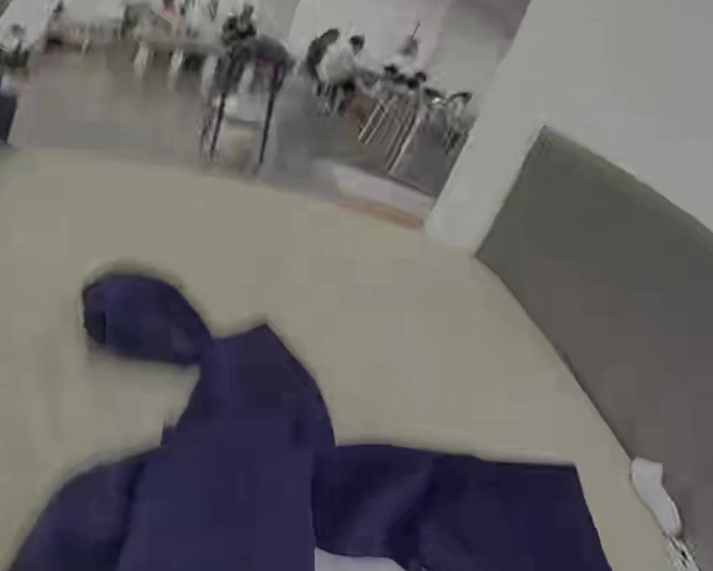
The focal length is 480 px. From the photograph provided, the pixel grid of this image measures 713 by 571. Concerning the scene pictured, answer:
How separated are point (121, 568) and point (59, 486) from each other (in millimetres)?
95

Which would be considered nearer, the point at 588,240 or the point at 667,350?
the point at 667,350

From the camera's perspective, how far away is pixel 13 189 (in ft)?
2.34

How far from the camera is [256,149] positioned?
305.9 centimetres

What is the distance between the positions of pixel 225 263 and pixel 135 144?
9.246 feet

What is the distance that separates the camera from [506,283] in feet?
3.89

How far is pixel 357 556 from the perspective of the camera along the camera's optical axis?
1.120 ft

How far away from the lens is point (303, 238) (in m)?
0.93

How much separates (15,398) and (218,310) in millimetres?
286

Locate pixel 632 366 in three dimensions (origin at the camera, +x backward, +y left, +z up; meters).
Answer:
(-0.802, -0.509, -0.113)

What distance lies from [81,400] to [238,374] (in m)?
0.16

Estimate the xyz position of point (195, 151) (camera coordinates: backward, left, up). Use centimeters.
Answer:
(-329.3, 109.1, 100.3)

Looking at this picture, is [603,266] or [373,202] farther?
[373,202]

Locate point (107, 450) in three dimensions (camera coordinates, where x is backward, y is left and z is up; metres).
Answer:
(-0.343, 0.205, -0.130)

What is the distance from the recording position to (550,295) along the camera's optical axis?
1037 millimetres

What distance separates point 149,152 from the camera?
2960 millimetres

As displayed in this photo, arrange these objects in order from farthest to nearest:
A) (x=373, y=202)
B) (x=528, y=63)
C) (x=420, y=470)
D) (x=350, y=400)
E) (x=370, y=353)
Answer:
(x=373, y=202) → (x=528, y=63) → (x=370, y=353) → (x=350, y=400) → (x=420, y=470)

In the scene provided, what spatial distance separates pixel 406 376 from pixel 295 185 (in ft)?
9.20

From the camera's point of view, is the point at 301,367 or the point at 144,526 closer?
the point at 144,526

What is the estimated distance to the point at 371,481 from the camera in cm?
41.4

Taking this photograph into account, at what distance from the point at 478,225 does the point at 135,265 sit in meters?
1.16

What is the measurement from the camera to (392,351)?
0.68 meters

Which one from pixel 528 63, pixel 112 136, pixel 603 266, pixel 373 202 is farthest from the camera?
pixel 373 202
